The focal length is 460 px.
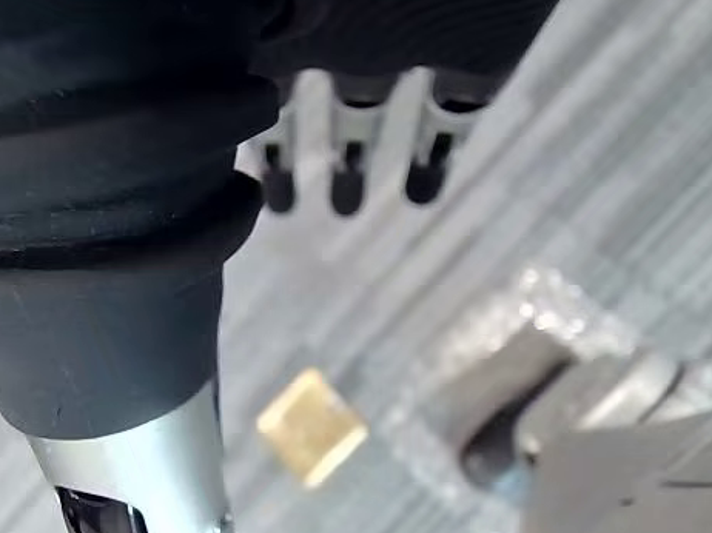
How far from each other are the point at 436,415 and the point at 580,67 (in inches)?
19.64

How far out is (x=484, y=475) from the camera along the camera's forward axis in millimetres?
571

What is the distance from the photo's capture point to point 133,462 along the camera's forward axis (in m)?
0.076

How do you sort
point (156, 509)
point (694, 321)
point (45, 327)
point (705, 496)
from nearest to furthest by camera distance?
1. point (45, 327)
2. point (156, 509)
3. point (705, 496)
4. point (694, 321)

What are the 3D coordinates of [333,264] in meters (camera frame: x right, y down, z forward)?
(-0.032, -0.003, 0.674)

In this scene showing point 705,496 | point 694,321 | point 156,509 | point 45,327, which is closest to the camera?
point 45,327

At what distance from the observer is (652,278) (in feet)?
1.824

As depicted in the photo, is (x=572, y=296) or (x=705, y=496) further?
(x=572, y=296)

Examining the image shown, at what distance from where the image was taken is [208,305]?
0.070 meters

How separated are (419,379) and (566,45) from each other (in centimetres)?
49.2

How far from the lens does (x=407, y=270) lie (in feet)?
2.104

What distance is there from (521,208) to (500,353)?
0.629ft

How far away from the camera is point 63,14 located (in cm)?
3.9

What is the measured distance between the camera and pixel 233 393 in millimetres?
687

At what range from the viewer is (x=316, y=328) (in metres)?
0.665

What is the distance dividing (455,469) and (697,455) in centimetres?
45.8

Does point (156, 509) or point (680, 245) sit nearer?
point (156, 509)

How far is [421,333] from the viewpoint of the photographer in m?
0.621

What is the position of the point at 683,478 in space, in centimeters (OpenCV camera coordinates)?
(11.3, 7.3, 15.8)

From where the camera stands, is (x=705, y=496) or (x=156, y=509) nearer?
(x=156, y=509)

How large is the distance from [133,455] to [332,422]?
58.9 centimetres

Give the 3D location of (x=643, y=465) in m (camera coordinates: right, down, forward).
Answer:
(0.116, 0.081, 0.185)

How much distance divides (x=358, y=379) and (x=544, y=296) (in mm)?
268
